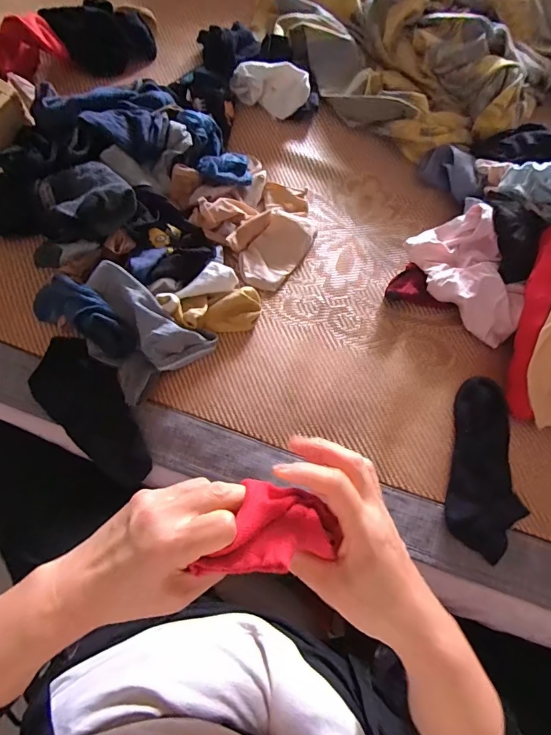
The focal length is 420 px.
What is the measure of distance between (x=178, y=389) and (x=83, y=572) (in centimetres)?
27.1

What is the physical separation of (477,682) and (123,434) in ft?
1.352

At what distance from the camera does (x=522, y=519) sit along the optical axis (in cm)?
47.9

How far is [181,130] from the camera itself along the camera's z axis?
1.782 feet

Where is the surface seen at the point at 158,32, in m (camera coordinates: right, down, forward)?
(-0.201, -0.578, 0.718)

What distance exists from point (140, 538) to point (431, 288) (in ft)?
1.505

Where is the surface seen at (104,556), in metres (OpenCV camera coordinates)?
(-0.113, 0.125, 0.274)

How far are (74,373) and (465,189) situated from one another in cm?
58.3

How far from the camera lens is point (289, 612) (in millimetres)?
653

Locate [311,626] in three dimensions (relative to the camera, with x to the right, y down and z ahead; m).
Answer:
(0.055, 0.395, 0.635)

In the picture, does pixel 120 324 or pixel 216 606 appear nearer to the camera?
pixel 216 606

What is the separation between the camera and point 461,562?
0.471m

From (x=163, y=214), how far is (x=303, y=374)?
27.5cm

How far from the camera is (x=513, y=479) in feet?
1.614

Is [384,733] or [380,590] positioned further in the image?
[384,733]

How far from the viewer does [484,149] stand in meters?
0.635

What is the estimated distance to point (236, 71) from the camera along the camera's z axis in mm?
649

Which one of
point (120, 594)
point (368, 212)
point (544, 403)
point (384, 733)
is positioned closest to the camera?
point (120, 594)

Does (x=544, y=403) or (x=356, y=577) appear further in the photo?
(x=544, y=403)

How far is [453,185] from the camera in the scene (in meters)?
0.597

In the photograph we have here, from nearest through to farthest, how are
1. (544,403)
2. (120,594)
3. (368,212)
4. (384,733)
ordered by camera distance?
(120,594), (384,733), (544,403), (368,212)

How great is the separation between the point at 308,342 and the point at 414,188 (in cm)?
30.9

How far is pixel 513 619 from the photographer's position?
0.466m
